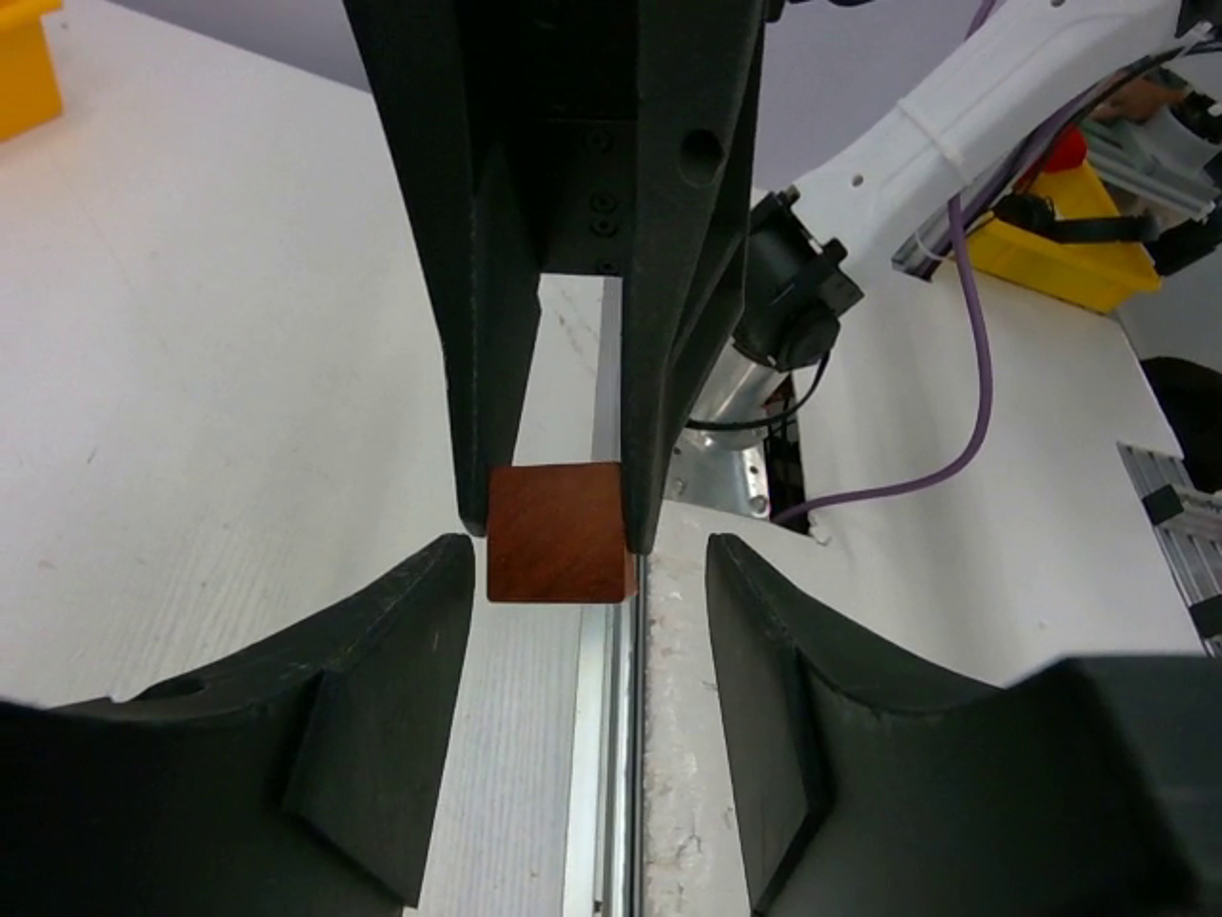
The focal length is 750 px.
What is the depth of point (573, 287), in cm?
60.6
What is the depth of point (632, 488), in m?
0.172
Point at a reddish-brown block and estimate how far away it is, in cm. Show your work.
Pixel: (558, 545)
Edges: (487, 533), (623, 533)
Size in the image = 623 − 487 = 136 px
Physical size ≈ 3.2 cm
Distance = focal length × physical size / size in the image = 750 × 3.2 / 136 = 17.6 cm
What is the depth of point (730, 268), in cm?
18.5
